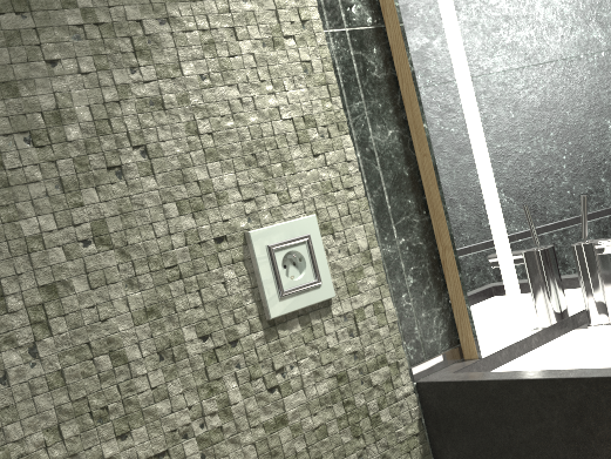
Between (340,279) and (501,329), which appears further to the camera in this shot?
(501,329)

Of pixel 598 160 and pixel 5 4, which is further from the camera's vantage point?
pixel 598 160

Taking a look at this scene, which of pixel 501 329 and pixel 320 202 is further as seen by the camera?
pixel 501 329

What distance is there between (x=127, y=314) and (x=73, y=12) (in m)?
0.39

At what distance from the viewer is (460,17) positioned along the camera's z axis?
1770 mm

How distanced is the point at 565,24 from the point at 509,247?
1.62 ft

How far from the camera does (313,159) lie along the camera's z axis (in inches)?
62.9

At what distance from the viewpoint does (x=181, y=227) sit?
1446 mm

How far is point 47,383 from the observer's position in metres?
1.32

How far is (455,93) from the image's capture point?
1.74 meters

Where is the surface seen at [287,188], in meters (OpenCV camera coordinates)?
(-0.02, -0.06, 1.56)

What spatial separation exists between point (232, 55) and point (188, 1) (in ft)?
0.31

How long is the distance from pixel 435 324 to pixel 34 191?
68 centimetres

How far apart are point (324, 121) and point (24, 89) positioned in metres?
0.45

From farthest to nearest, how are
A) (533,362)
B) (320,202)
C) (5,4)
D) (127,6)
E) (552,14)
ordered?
(552,14) > (533,362) > (320,202) > (127,6) > (5,4)

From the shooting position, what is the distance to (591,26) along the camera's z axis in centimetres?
201

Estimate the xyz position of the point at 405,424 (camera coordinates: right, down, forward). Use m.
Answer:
(0.16, 0.31, 1.65)

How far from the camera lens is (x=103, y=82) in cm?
140

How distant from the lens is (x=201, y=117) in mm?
1485

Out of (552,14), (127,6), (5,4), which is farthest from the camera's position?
(552,14)

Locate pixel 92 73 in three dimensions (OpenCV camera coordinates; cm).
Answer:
(-26, -20, 140)

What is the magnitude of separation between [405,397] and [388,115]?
460mm

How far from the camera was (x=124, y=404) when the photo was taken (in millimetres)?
1372
